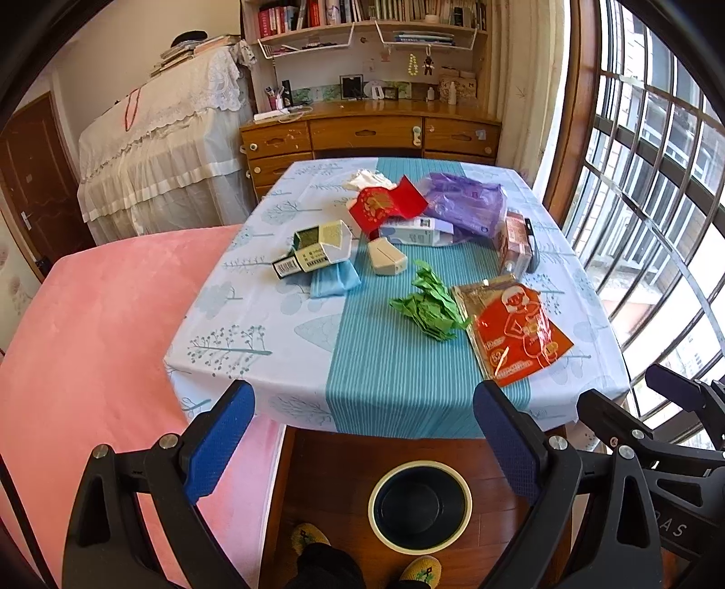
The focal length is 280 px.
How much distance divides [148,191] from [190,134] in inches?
16.92

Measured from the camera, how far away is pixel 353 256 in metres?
0.420

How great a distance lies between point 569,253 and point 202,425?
571 millimetres

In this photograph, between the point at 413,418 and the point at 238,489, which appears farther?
the point at 238,489

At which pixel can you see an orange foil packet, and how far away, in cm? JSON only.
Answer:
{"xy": [516, 330], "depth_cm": 28.5}

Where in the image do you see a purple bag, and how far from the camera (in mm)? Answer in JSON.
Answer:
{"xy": [466, 208], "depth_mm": 407}

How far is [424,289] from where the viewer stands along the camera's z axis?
0.311 m

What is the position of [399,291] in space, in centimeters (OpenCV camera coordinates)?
(5.1, -1.9, 36.9)

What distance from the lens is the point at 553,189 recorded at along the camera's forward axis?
81.3 cm

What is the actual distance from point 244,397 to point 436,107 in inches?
56.04

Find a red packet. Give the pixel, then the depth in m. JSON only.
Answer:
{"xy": [385, 204], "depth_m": 0.412}

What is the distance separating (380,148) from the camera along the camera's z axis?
107.2cm

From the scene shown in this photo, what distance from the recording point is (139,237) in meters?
0.805

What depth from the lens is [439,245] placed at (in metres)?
0.421

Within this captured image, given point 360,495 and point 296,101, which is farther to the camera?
point 296,101

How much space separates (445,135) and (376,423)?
113.5cm

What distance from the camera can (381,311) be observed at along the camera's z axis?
1.140 feet

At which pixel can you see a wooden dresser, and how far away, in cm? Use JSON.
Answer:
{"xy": [371, 136], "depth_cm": 102.9}

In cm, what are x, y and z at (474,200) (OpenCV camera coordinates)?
(18.1, -16.8, 39.9)

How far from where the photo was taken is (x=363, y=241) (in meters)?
0.443

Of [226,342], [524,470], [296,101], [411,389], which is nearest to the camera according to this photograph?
[524,470]

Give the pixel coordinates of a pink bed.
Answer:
(90,340)

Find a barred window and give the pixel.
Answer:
(657, 204)
